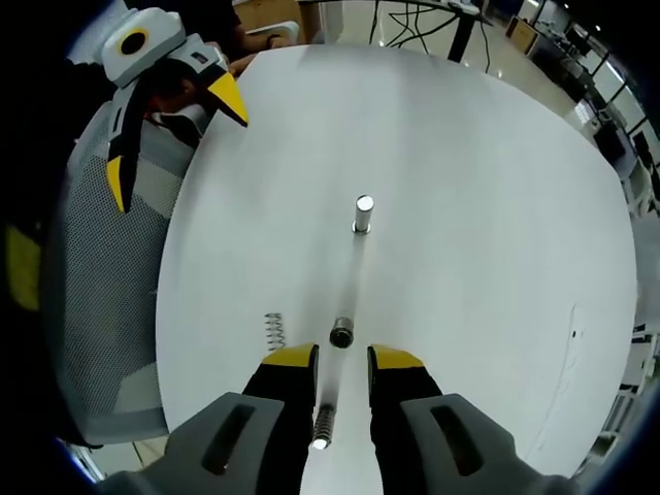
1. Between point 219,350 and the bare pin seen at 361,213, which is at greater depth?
point 219,350
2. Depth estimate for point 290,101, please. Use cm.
24.1 cm
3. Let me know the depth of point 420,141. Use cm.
21.8 cm
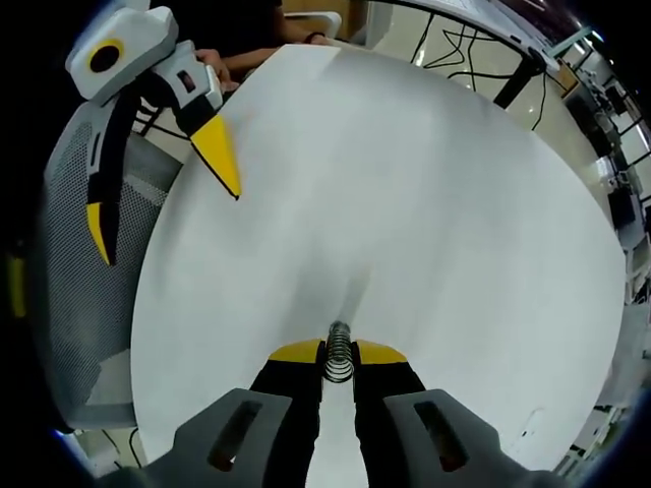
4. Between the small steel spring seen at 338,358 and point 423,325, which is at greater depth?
point 423,325
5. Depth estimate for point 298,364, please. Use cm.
8.1 cm
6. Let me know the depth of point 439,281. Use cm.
17.4 cm
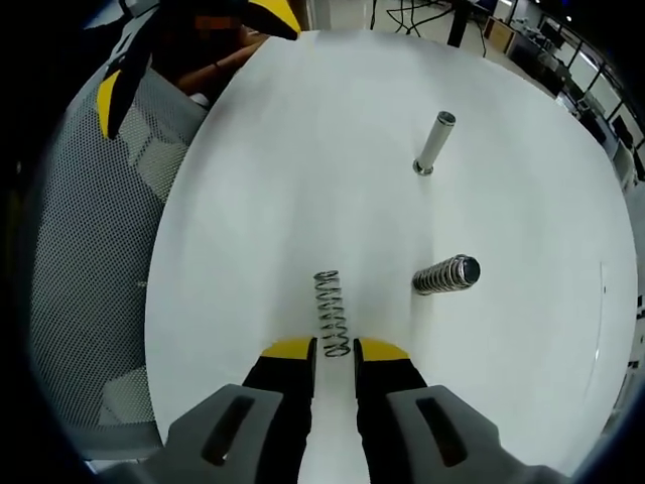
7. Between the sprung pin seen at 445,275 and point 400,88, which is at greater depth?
point 400,88
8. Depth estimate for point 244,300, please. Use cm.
13.3 cm
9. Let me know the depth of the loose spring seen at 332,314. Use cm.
12.7 cm
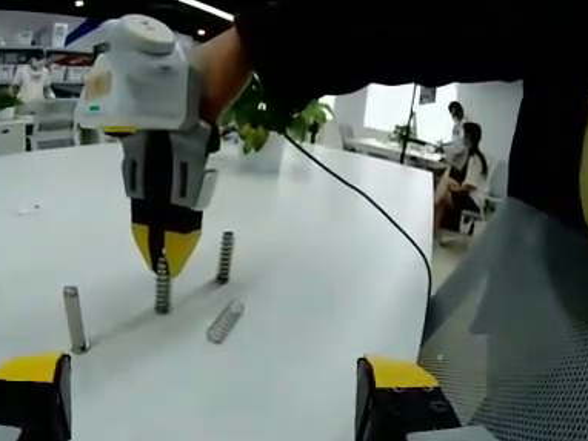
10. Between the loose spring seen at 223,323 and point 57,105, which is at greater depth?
point 57,105
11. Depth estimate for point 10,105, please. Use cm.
221.1 cm
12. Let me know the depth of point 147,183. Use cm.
24.1 cm
